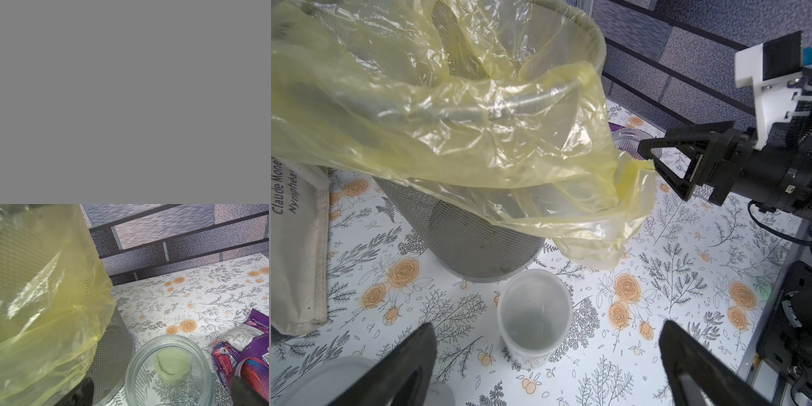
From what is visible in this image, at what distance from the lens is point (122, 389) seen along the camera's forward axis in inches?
10.58

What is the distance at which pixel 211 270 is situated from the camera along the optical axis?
0.447m

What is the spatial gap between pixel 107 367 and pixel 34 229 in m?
0.196

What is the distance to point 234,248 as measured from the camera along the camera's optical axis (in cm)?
47.3

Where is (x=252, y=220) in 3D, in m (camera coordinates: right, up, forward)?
(0.407, 0.273, 0.412)

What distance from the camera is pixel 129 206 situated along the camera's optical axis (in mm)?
487

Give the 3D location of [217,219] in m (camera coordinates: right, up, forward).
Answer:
(0.290, 0.280, 0.439)

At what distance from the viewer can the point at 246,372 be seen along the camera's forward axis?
16.7 centimetres

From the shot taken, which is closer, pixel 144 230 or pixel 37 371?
pixel 37 371

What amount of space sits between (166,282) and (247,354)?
35.3 cm

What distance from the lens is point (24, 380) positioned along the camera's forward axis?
0.428 feet

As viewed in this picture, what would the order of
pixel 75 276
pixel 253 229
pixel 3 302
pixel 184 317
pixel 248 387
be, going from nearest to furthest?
pixel 248 387, pixel 3 302, pixel 75 276, pixel 184 317, pixel 253 229

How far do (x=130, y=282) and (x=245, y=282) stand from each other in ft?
1.488

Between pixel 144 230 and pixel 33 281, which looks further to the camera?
pixel 144 230

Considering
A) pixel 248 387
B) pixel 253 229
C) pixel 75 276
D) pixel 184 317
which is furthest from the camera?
pixel 253 229

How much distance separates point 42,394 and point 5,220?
131 mm

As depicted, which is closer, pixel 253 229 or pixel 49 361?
pixel 49 361

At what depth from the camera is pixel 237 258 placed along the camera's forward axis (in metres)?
0.443

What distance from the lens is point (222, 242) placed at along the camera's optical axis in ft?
1.553

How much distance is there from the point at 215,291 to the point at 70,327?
14.56 inches

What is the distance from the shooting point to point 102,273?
21.7cm

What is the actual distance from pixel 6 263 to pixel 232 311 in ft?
1.219

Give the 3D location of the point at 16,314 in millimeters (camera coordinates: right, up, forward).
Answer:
(-94, -7, 133)
